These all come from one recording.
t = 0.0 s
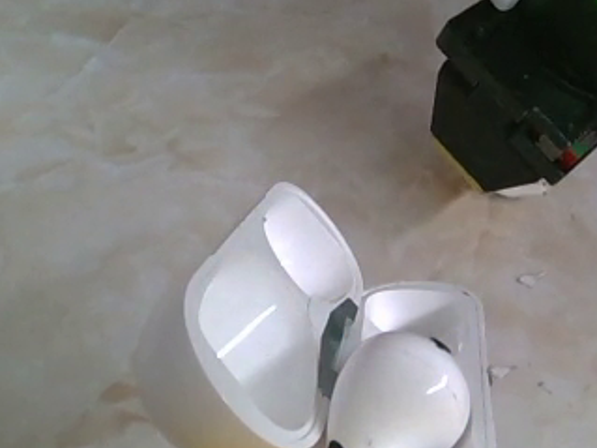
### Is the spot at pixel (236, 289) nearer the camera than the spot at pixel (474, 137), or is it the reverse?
The spot at pixel (236, 289), by the look of it.

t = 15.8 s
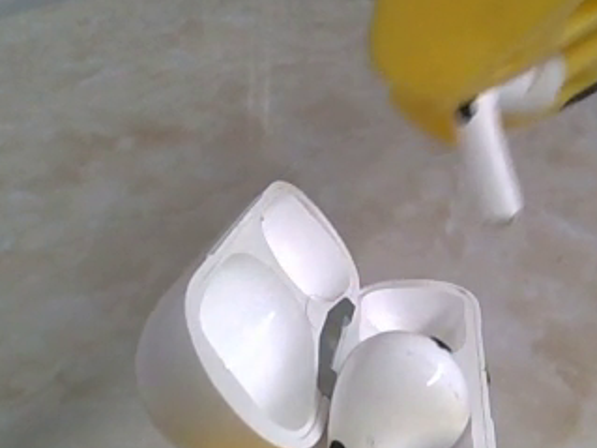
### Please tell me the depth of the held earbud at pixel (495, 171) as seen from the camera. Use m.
0.110 m, roughly.

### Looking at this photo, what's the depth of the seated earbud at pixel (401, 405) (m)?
Depth: 0.074 m.

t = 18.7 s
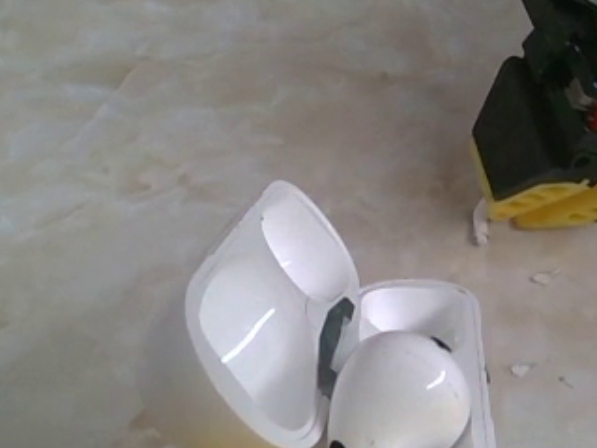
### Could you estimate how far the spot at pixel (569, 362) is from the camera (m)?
Approximately 0.289 m.

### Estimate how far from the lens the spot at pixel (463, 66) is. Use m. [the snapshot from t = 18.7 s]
Close to 0.428 m.

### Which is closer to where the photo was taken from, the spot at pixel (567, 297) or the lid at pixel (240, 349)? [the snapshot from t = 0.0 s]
The lid at pixel (240, 349).

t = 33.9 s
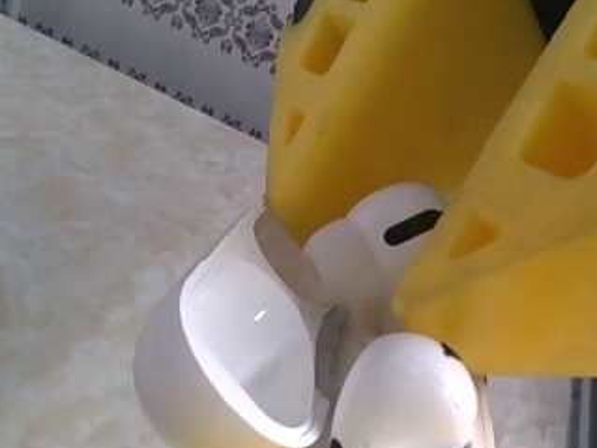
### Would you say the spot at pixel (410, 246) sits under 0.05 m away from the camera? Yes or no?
No.

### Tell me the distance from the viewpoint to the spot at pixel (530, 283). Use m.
It's roughly 0.073 m from the lens.

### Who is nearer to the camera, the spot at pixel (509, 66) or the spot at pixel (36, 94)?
The spot at pixel (509, 66), by the look of it.

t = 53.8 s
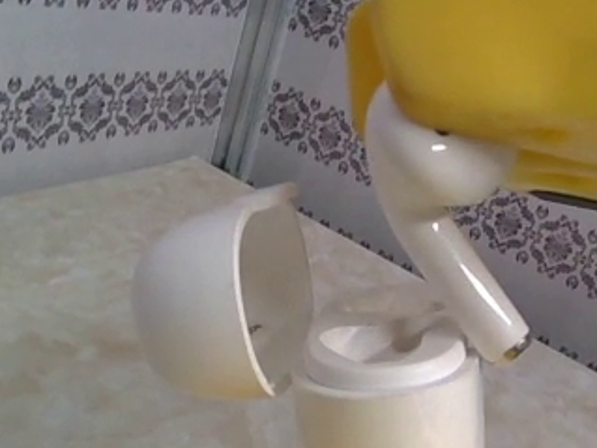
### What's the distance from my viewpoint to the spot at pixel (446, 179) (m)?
The depth is 0.072 m.

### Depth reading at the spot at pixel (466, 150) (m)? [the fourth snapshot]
0.125 m.

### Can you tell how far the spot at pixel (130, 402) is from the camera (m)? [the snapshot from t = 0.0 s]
Somewhere near 0.256 m.

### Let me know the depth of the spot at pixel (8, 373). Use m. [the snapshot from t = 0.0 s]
Depth: 0.256 m.

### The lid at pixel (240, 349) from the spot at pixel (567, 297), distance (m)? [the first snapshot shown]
That's roughly 0.266 m.

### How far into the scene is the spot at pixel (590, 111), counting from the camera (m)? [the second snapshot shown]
Depth: 0.587 m.

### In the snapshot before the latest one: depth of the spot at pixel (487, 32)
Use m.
About 0.119 m from the camera.

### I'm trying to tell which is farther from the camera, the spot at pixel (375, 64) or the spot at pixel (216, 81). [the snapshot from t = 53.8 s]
It would be the spot at pixel (216, 81).

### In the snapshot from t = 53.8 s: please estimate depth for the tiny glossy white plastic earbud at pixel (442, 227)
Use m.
It's roughly 0.077 m from the lens.

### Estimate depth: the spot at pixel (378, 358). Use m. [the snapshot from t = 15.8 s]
Around 0.076 m.

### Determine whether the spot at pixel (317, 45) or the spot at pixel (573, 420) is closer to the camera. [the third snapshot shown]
It looks like the spot at pixel (573, 420) is nearer.

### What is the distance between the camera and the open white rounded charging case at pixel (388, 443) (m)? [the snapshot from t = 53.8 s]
0.073 m from the camera.

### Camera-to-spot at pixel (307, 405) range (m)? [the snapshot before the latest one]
The camera is 0.082 m from the spot at pixel (307, 405).

